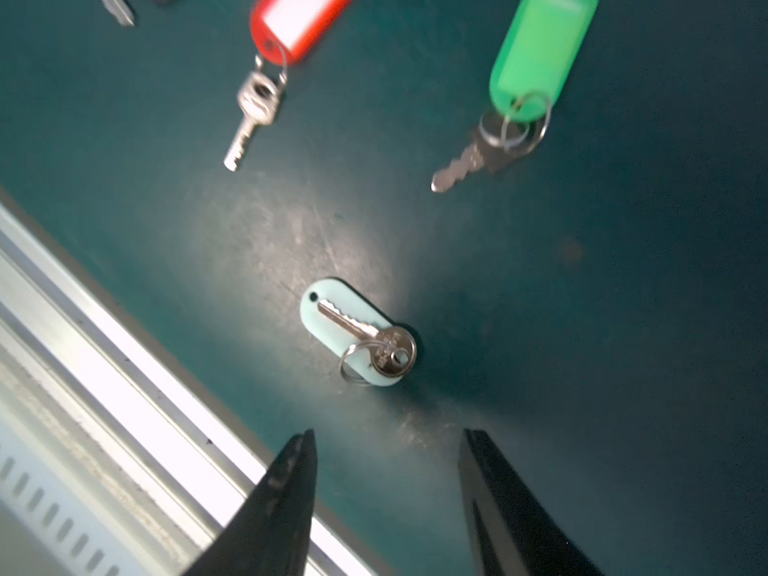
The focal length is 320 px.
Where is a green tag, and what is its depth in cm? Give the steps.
Location: (548, 29)
Endpoints: (505, 38), (570, 66)
Apparent size = √((570 − 505)² + (66 − 38)²) = 71 px
Actual size ≈ 2.4 cm
Depth = focal length × actual size / apparent size = 320 × 2.4 / 71 = 10.8 cm
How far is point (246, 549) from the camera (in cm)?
5.6
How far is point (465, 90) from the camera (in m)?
0.118
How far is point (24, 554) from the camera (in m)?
0.174
